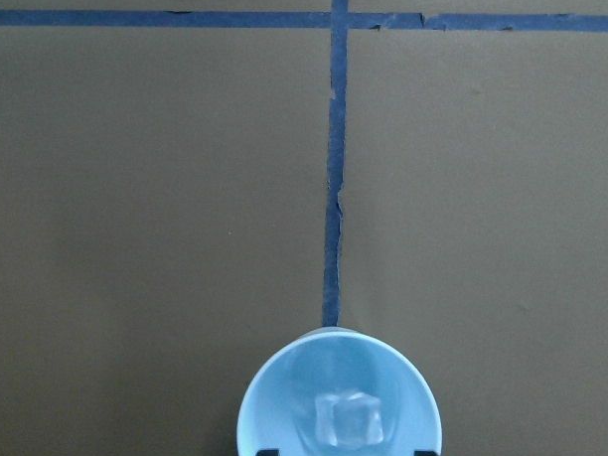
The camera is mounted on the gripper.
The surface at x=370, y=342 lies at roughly 7.5 inches from the camera.
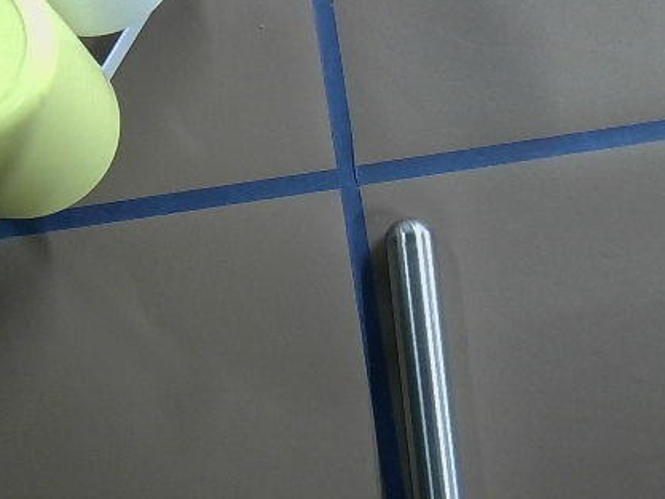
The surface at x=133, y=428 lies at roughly 14.1 inches from the camera.
